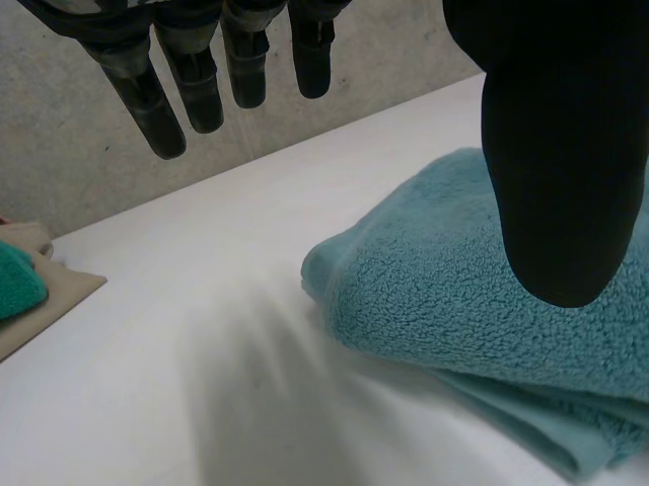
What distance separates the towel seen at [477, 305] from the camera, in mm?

164

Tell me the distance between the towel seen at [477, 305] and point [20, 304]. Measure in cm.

36.6

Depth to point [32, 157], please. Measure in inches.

22.7

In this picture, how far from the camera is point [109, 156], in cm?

61.7

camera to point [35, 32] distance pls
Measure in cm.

53.0

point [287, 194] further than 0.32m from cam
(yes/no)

yes

